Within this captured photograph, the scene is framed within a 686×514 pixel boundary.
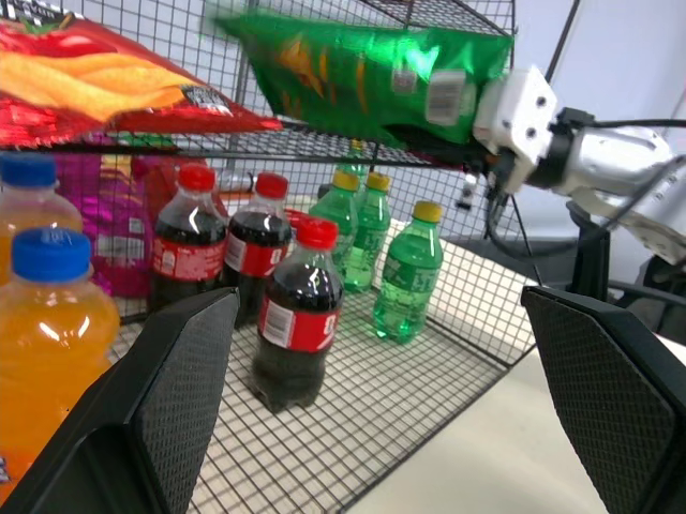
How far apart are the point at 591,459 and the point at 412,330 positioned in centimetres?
38.5

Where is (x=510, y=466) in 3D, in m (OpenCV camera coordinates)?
(0.134, 0.164, 0.335)

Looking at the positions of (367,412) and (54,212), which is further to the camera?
(367,412)

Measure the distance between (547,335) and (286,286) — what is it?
222 mm

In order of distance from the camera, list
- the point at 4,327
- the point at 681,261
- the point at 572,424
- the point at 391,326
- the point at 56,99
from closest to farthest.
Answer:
the point at 572,424, the point at 56,99, the point at 4,327, the point at 681,261, the point at 391,326

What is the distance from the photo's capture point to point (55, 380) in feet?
0.604

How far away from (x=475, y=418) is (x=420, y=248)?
16.7cm

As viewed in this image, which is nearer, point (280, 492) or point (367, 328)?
point (280, 492)

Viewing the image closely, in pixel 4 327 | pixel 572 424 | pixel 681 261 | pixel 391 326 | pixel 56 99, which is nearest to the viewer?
pixel 572 424

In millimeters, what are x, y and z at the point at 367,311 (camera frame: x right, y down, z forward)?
(29, 60, 518)

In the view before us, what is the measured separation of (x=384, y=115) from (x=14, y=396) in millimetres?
232

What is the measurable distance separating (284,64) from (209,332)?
0.671 feet

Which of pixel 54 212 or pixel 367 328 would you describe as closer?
pixel 54 212

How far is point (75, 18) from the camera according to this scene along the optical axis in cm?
18.9

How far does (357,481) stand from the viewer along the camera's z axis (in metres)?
0.291

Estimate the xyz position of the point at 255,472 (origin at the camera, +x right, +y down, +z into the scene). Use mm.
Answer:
(-59, 141, 279)

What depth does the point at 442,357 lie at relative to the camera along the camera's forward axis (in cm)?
46.4

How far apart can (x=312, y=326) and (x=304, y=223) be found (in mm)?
73

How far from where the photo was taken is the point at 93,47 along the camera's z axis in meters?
0.169

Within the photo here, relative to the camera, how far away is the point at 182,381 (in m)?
0.070

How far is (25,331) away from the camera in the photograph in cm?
17.3

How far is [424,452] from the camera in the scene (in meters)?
0.329

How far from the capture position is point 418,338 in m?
0.488
